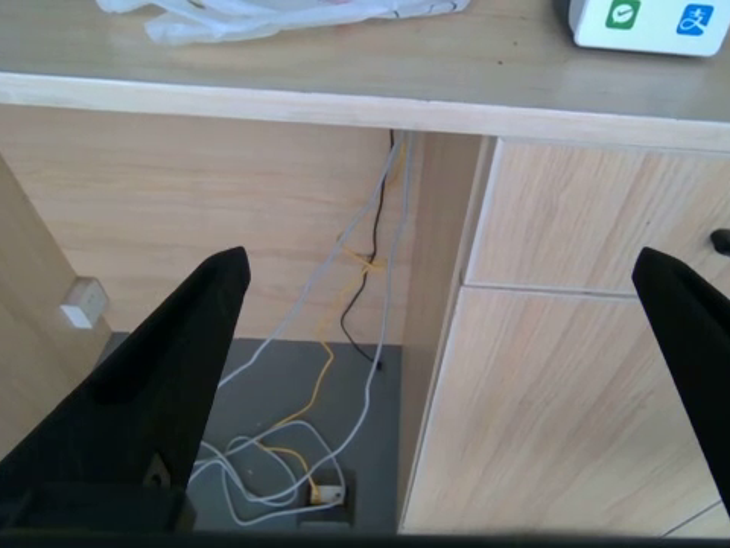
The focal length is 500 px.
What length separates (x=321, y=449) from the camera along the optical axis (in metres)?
1.108

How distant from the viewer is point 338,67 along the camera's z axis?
29.8cm

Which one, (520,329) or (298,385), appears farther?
(298,385)

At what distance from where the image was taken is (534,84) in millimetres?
285

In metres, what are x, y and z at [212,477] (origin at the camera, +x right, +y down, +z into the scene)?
(-0.320, 0.430, 1.085)

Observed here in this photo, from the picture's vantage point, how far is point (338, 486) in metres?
1.056

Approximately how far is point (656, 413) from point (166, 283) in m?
1.014

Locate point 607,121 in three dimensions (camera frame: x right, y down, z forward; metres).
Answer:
(0.133, -0.084, 0.269)

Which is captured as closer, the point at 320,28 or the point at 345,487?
the point at 320,28

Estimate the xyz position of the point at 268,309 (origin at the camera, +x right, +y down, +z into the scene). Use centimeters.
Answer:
(-22.4, 8.8, 120.8)

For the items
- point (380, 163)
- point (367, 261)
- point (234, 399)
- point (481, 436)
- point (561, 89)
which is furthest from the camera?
point (234, 399)

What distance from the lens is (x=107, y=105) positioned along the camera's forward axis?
0.975 feet

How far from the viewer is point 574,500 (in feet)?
2.327

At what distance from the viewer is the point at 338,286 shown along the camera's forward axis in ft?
3.702

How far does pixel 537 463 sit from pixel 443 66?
521mm

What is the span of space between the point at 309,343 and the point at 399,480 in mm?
407

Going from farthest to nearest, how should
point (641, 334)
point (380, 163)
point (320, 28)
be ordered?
point (380, 163)
point (641, 334)
point (320, 28)

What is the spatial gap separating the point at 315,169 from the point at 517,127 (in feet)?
2.172

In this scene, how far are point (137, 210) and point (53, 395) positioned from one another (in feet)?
1.489

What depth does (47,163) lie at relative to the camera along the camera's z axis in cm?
96.6

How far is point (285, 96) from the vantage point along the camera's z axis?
0.934 feet

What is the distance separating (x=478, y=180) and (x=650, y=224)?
0.125 meters

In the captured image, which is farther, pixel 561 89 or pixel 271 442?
pixel 271 442
